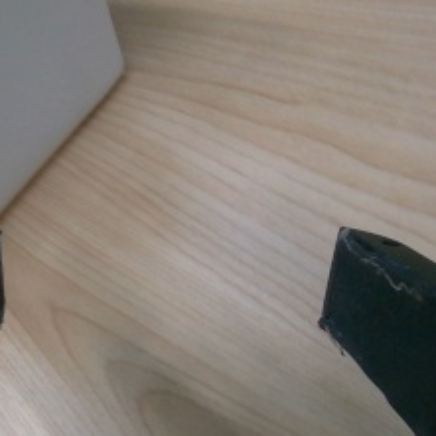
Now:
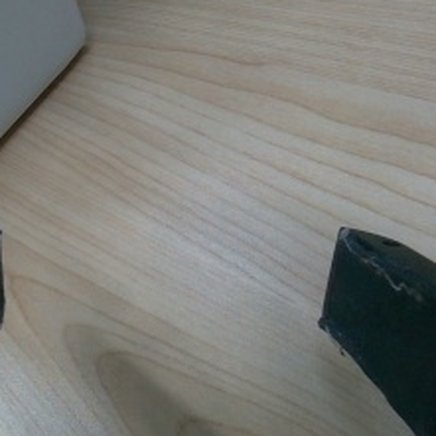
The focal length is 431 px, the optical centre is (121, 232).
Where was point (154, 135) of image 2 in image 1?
[192, 171]
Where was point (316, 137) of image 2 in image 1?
[354, 182]
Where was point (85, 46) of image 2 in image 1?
[123, 75]
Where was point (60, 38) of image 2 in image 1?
[99, 70]
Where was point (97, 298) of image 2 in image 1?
[138, 336]
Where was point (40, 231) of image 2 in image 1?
[81, 264]
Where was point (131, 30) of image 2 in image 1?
[167, 60]
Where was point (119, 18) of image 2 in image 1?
[155, 47]
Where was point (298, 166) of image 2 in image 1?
[336, 212]
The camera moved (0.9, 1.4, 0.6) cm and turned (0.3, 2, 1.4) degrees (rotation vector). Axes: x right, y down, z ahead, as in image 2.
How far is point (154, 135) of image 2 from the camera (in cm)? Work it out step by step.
Same point in image 1: (192, 171)
Lens distortion: small
Without the rotation = (192, 171) rotated by (-0.3, -2, -1.4) degrees = (175, 172)
Shift in y = 172 - 135 = 37 px
Pixels from centre = 172 - 232 = -60 px
Depth = (focal length × move down - pixels from centre × move ahead) / shift = (431 × 1.4 - (-60) × 0.6) / 37 = (603.4 - (-36)) / 37 = 639.4 / 37 = 17.3 cm
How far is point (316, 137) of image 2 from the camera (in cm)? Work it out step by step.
Same point in image 1: (354, 182)
Lens distortion: small
Without the rotation = (354, 182) rotated by (-0.3, -2, -1.4) degrees = (334, 180)
Shift in y = 180 - 137 = 43 px
Pixels from centre = 180 - 232 = -52 px
Depth = (focal length × move down - pixels from centre × move ahead) / shift = (431 × 1.4 - (-52) × 0.6) / 43 = (603.4 - (-31.2)) / 43 = 634.6 / 43 = 14.8 cm
